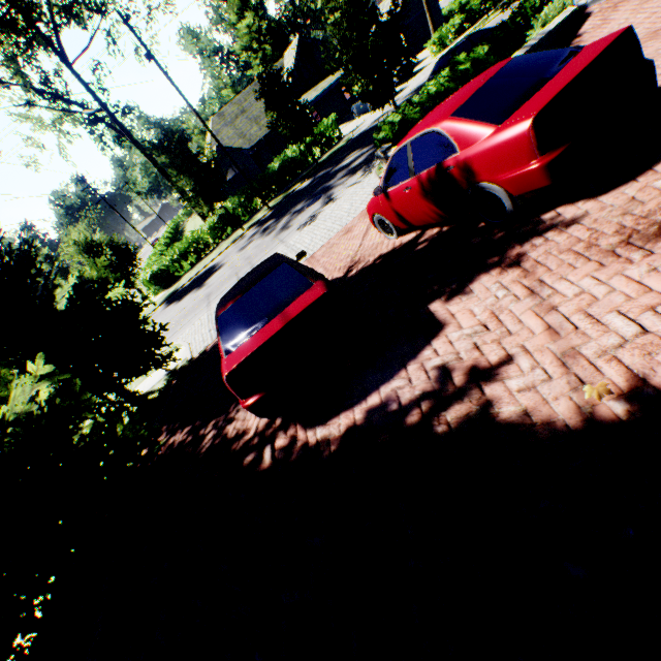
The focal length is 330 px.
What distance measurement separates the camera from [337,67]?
13180mm

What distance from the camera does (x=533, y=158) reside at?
3480mm

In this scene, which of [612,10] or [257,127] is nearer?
[612,10]

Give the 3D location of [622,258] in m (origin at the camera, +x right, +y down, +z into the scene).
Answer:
(2.49, -0.61, 2.82)

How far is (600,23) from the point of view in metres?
8.02

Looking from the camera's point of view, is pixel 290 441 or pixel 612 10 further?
pixel 612 10

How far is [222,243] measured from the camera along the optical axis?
2467 centimetres

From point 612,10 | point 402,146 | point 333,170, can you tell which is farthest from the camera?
point 333,170

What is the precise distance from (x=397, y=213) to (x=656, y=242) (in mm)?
4090

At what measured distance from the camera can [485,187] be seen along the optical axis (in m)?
4.13

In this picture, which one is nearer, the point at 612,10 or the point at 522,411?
the point at 522,411

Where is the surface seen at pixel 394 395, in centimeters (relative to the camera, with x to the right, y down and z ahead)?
(67, 69, 351)

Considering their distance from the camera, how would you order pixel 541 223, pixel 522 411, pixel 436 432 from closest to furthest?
pixel 522 411, pixel 436 432, pixel 541 223

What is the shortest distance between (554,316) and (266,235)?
56.3 ft

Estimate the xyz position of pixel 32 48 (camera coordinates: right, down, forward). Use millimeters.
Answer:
(-16608, -15745, 18422)

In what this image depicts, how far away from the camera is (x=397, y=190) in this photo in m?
5.78

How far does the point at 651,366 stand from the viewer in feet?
6.98

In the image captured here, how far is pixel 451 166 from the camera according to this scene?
435 cm

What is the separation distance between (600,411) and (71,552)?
7.70 meters

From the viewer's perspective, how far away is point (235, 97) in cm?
3494

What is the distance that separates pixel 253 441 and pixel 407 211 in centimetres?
461

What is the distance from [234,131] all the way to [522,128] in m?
37.1

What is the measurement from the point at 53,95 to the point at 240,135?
15035mm
